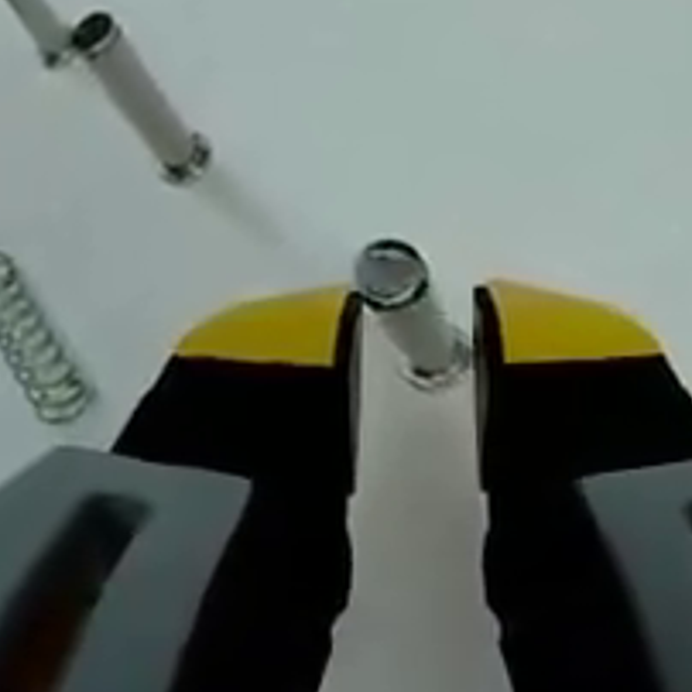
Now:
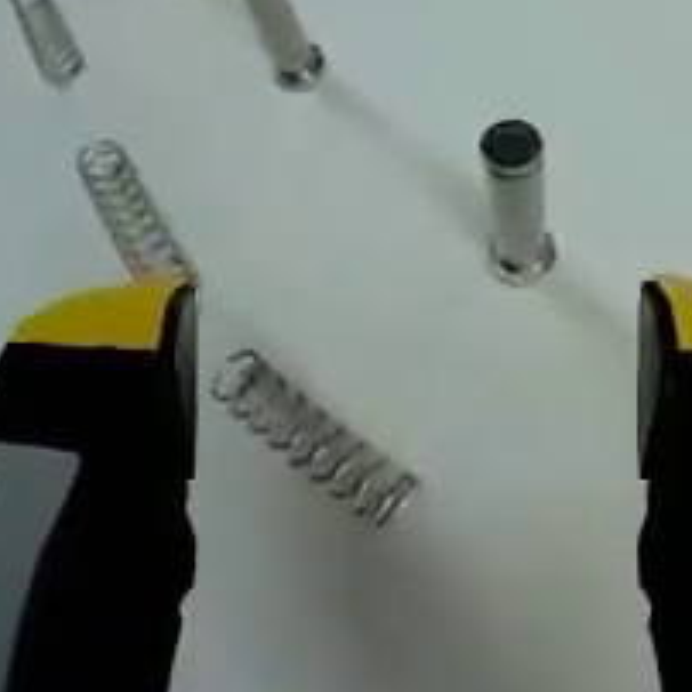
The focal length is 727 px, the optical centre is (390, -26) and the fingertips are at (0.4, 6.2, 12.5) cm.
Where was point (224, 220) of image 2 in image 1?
[116, 328]
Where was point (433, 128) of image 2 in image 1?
[327, 219]
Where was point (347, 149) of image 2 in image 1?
[238, 246]
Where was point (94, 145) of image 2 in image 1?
out of view
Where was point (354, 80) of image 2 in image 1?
[238, 169]
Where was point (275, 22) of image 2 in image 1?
[151, 116]
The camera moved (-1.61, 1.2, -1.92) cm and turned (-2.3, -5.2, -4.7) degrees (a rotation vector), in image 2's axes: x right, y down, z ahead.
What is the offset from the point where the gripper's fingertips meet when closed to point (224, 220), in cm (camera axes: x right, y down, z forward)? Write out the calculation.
Same point in image 1: (116, 328)
Lens distortion: too large to triangulate
Estimated depth ≈ 19.1 cm
Right of the camera ≈ -4.6 cm
Down from the camera ≈ 6.9 cm
Offset = (right, down, depth) − fingertips = (-4.6, 6.9, 19.1) − (0.4, 6.2, 12.5) = (-5.0, 0.7, 6.6) cm
Would the fingertips close on that exact spot? no
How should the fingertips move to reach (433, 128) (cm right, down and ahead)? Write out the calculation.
Same point in image 1: (327, 219)
Lens distortion: too large to triangulate
Estimated depth ≈ 20.1 cm
Right of the camera = (x − centre x) × depth / focal length = (433 − 390) × 20.1 / 727 = 1.2 cm
Down from the camera = (y − centre y) × depth / focal length = (128 − (-26)) × 20.1 / 727 = 4.3 cm
Offset = (right, down, depth) − fingertips = (1.2, 4.3, 20.1) − (0.4, 6.2, 12.5) = (0.8, -1.9, 7.6) cm
Would the fingertips close on that exact spot? no
